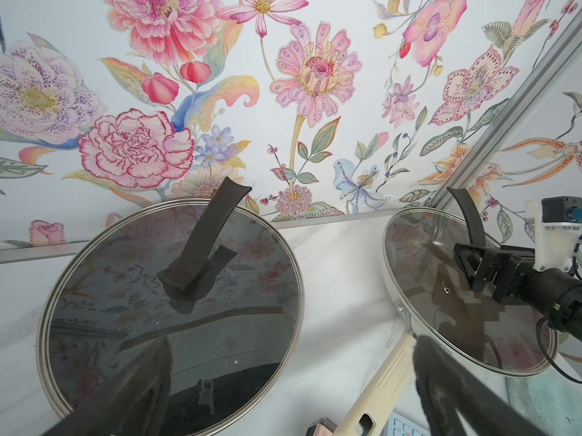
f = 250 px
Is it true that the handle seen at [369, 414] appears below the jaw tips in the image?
Yes.
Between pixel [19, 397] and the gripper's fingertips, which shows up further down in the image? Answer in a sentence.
In the image, pixel [19, 397] appears further down.
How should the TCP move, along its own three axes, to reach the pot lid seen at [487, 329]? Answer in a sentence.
The hand-frame displacement from the fingertips to the pot lid seen at [487, 329] is 30.4 cm right, 23.8 cm down and 20.2 cm forward.
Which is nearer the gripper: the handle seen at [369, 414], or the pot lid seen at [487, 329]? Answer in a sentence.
Between the handle seen at [369, 414] and the pot lid seen at [487, 329], the closer to the fingers is the handle.
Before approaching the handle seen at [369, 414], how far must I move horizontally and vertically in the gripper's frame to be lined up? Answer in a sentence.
The sideways and vertical offset from the gripper's axis to the handle seen at [369, 414] is 7.4 cm right and 18.8 cm down.
